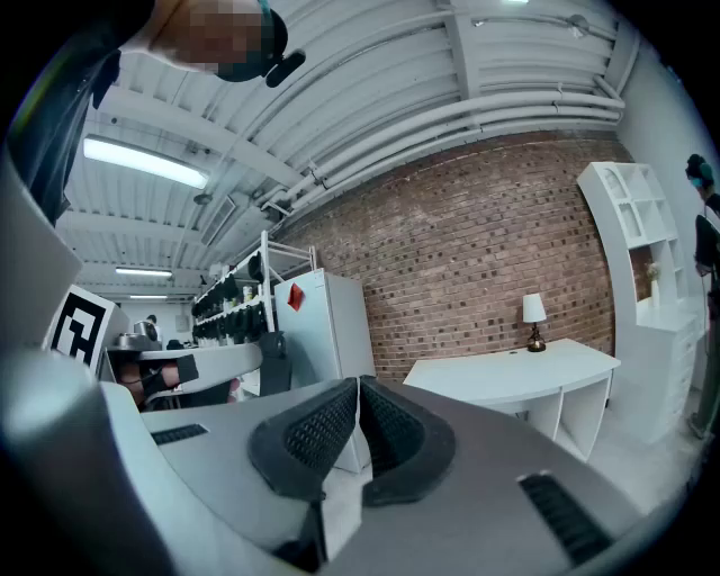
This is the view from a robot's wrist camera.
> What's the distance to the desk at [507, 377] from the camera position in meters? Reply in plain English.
Maybe 0.69 m.
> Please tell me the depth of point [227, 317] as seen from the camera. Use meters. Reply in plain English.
The depth is 1.41 m.
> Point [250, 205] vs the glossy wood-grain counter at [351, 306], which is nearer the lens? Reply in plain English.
I can't find the glossy wood-grain counter in this picture.
